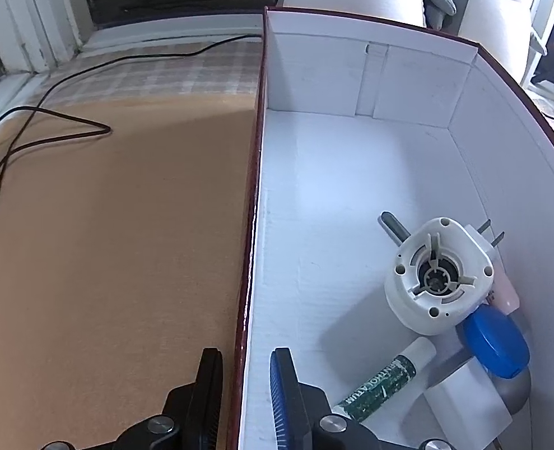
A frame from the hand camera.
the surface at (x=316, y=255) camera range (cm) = 22
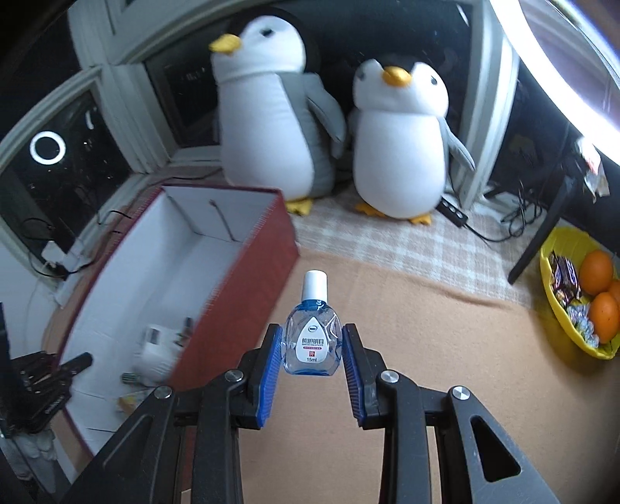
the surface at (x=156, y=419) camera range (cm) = 5
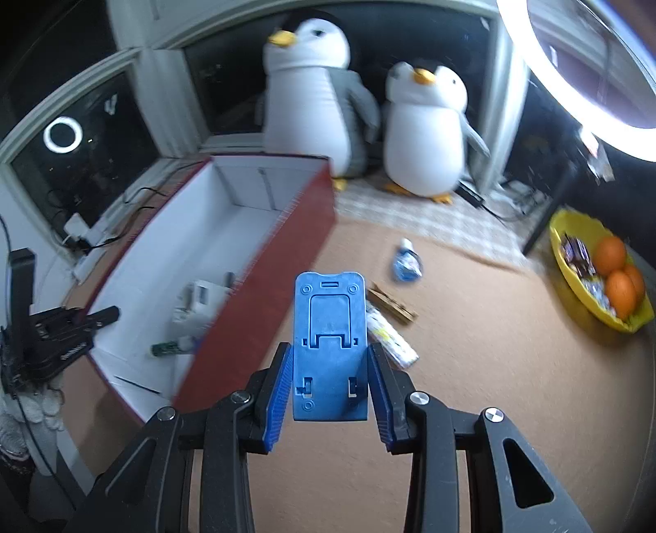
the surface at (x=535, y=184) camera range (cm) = 26
